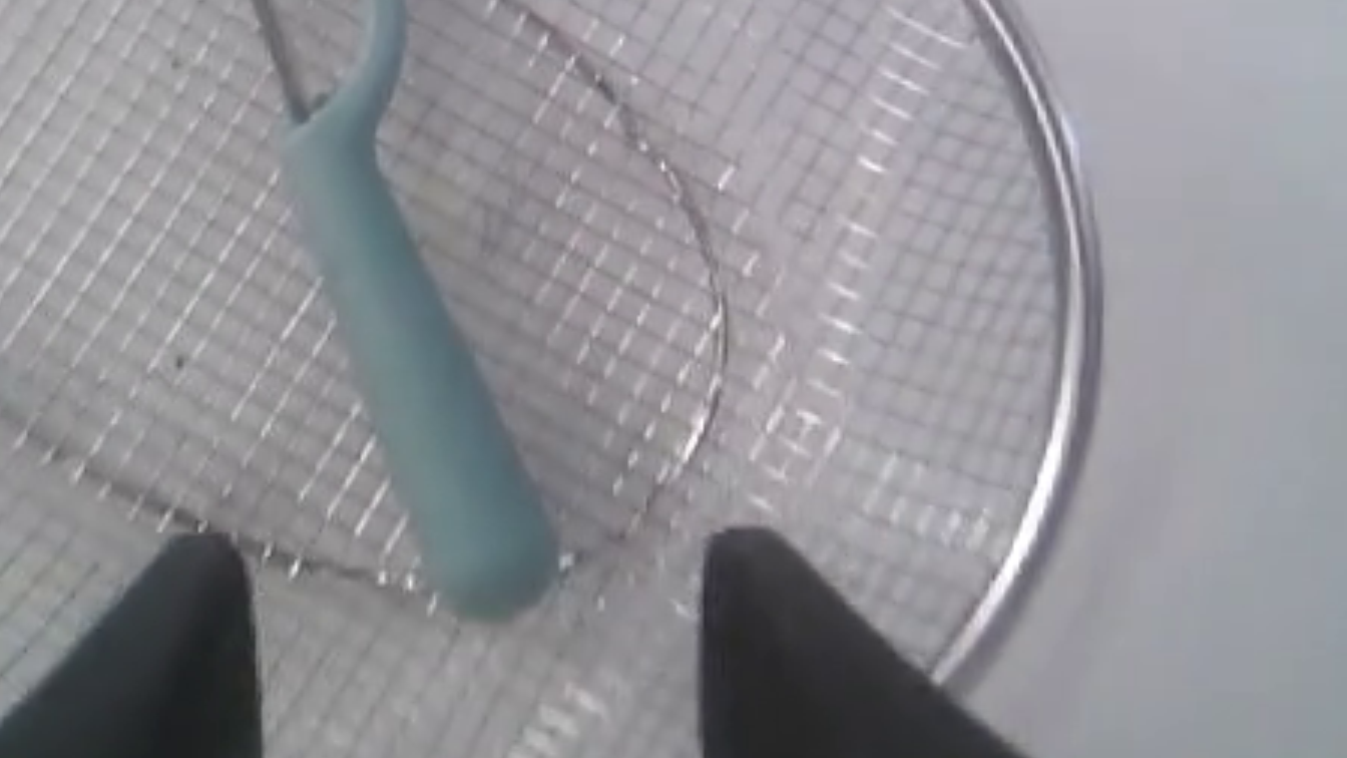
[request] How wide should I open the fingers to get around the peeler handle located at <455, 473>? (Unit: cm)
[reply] ~2.1 centimeters.
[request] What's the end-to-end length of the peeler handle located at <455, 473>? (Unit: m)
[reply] ~0.096 meters.
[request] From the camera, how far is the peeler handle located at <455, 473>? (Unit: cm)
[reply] ~25.7 centimeters.
